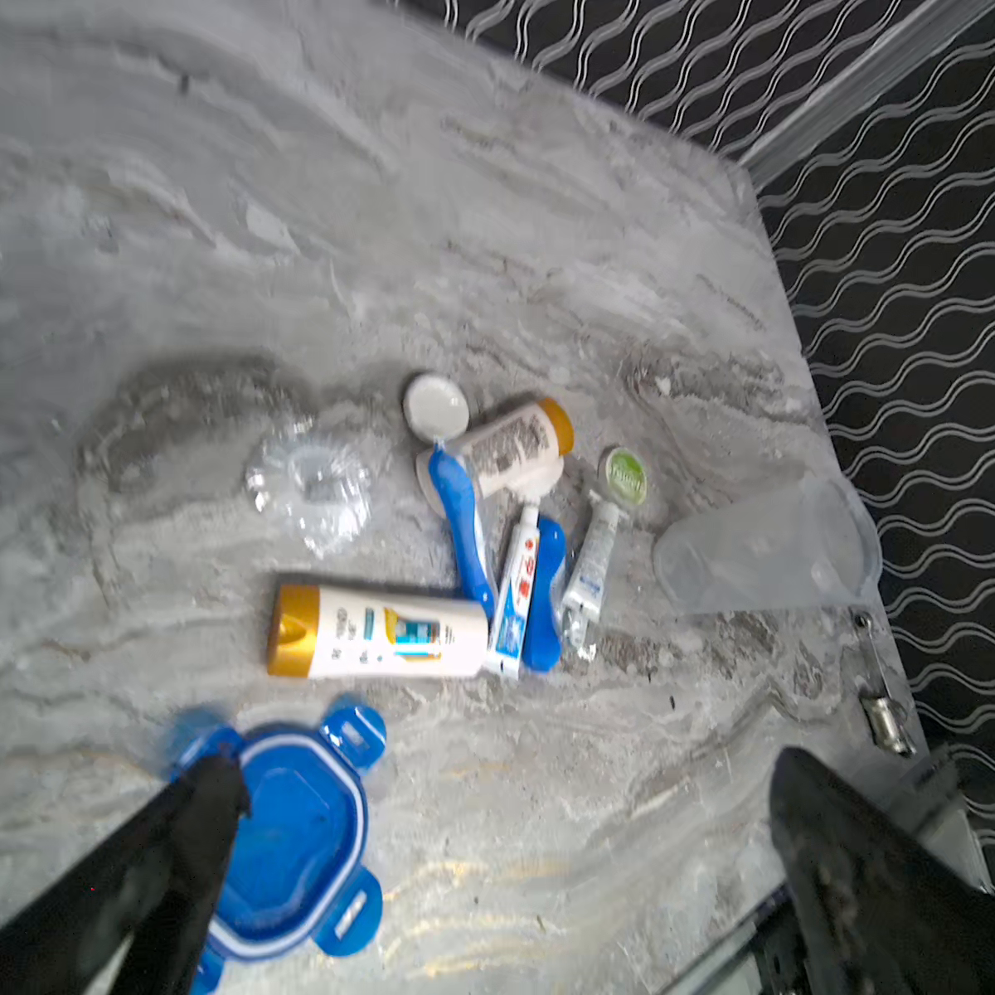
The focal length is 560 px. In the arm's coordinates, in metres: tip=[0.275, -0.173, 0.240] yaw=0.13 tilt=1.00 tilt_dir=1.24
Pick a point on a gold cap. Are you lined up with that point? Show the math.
Gold cap: at (295, 619)
Where the gripper would land if it went straight down: (246, 739)
Error right in the image ≈ 0.010 m
Error up in the image ≈ 0.051 m
Image right, in the arm's axes = (cos(yaw), sin(yaw)) = (cos(0.13), sin(0.13)) = (0.992, 0.130)
Image up, in the arm's axes = (-sin(yaw), cos(yaw)) = (-0.130, 0.992)
Move = error right × image right + error up × image up = 0.010 × (0.992, 0.130) + 0.051 × (-0.130, 0.992) = (0.003, 0.052) m
New position = tip + move = (0.275, -0.173) + (0.003, 0.052) = (0.278, -0.121) m
Length of the move = √(0.003² + 0.052²) = 0.052 m
Lined up (within 0.02 m)? 0.052 ≥ 0.02, so no
